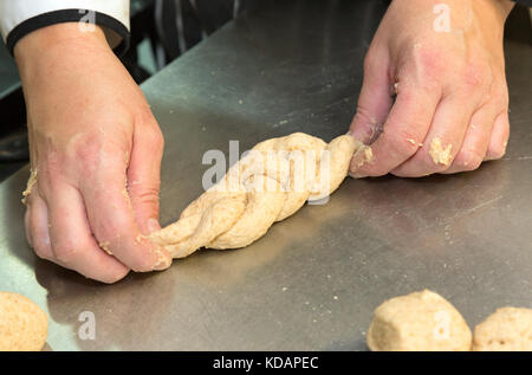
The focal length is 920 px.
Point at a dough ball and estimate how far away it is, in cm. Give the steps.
Pixel: (417, 324)
Opposite edges: (371, 324), (468, 327)
Size in pixels = √((468 − 371)² + (327 − 324)²) = 97 px
True size ≈ 5.6 cm
Depth = focal length × true size ÷ size in pixels = 920 × 5.6 ÷ 97 = 53.1 cm
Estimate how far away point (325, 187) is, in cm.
67.0
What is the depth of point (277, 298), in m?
0.613
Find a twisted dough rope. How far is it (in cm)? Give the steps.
Pixel: (261, 192)
Opposite edges: (164, 246), (354, 140)
Size in pixels = √((354 − 164)² + (246 − 140)²) = 218 px
True size ≈ 15.5 cm
Depth = focal length × true size ÷ size in pixels = 920 × 15.5 ÷ 218 = 65.4 cm
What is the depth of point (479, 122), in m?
0.668
